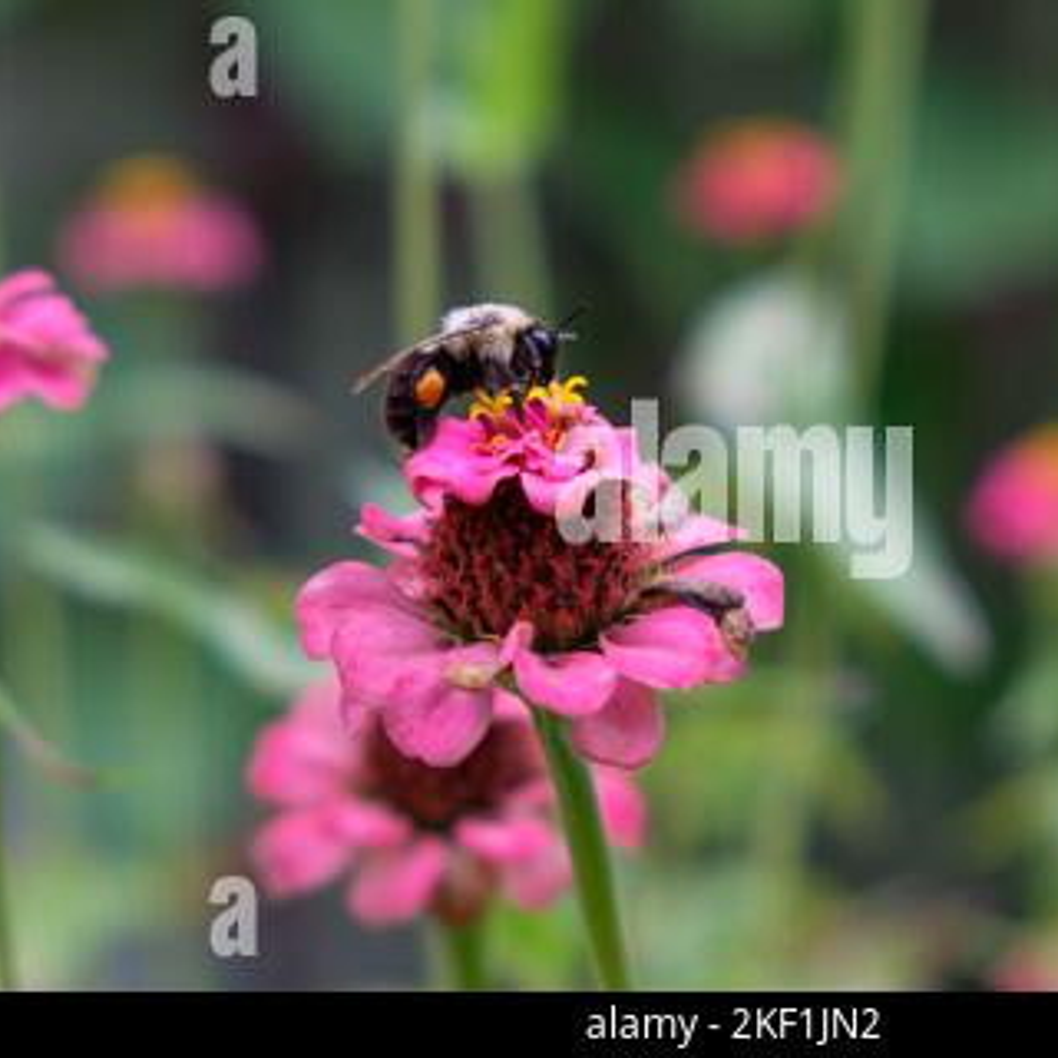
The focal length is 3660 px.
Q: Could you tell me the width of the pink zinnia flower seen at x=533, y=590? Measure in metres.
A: 0.039
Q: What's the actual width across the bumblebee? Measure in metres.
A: 0.007
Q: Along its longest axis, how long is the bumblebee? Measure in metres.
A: 0.021
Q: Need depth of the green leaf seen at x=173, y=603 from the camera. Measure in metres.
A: 0.379
